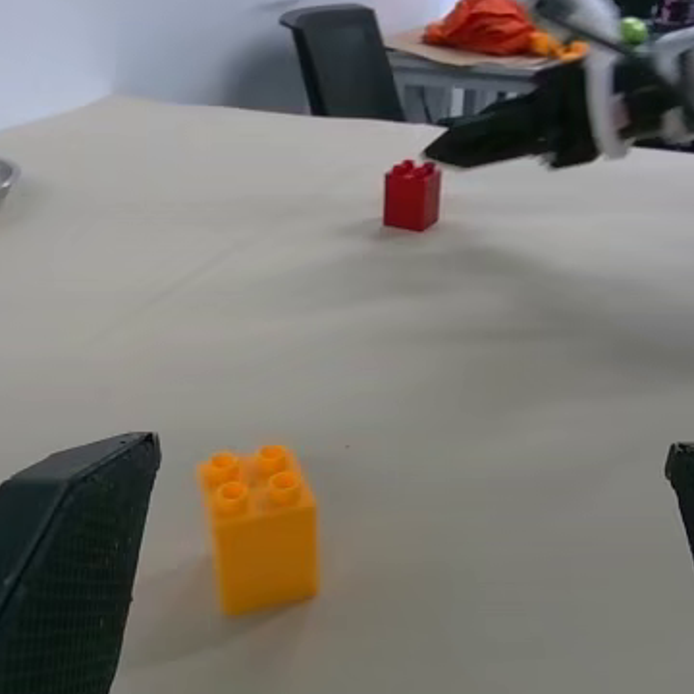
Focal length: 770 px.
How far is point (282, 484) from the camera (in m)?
0.224
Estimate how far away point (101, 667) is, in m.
0.081
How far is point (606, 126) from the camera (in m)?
0.425
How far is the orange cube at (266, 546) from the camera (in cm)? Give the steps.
Real size ≈ 4.7 cm
Opposite edges: (251, 456), (276, 604)
Size in pixels = √((276 - 251)² + (604 - 456)²) = 150 px
Depth = focal length · real size / size in pixels = 770 · 4.7 / 150 = 24.1 cm
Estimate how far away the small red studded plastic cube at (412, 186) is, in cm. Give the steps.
Real size ≈ 4.5 cm
Opposite edges: (409, 230), (415, 163)
Size in pixels = √((415 - 409)² + (230 - 163)²) = 67 px
Depth = focal length · real size / size in pixels = 770 · 4.5 / 67 = 51.7 cm
